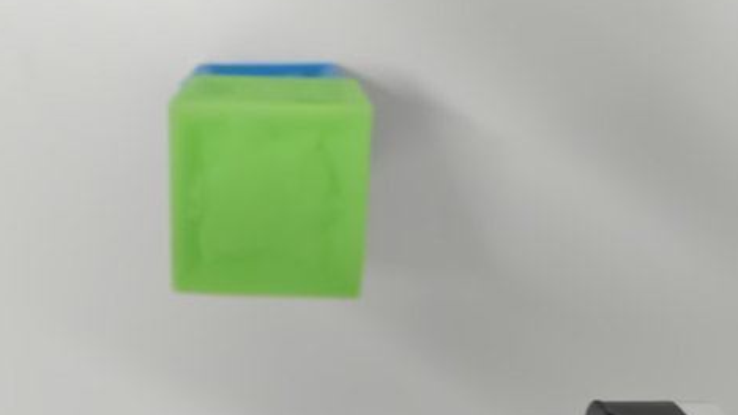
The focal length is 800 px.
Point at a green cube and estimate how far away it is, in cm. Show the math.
Pixel: (272, 141)
Endpoints: (172, 180), (368, 180)
Apparent span = 368 - 172 = 196 px
True span ≈ 5.3 cm
Depth = focal length · true span / apparent span = 800 · 5.3 / 196 = 21.6 cm
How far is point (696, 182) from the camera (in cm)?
32.1
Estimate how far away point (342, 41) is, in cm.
30.5
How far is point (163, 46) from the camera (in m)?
0.31
